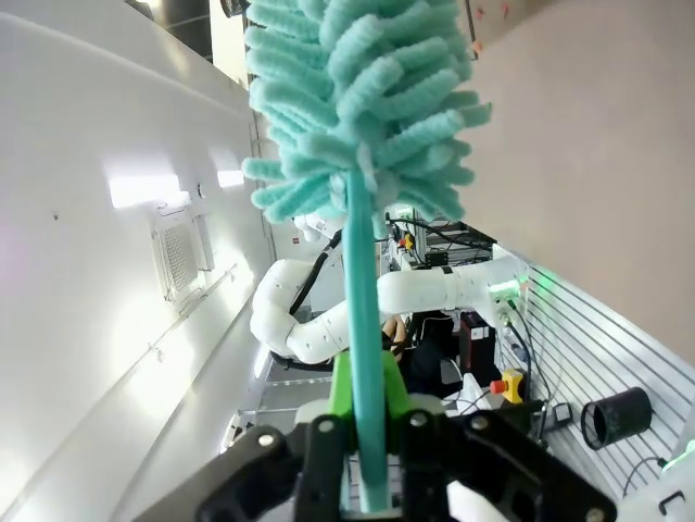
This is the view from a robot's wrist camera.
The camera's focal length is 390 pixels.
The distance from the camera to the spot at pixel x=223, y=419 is 355.1 cm.
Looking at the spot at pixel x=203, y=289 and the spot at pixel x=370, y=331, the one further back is the spot at pixel x=203, y=289.
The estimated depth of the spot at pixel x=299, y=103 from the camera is 12.0 cm.
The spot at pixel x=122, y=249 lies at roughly 226.4 cm from the camera.
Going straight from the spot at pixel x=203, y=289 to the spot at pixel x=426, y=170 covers 368.9 cm.
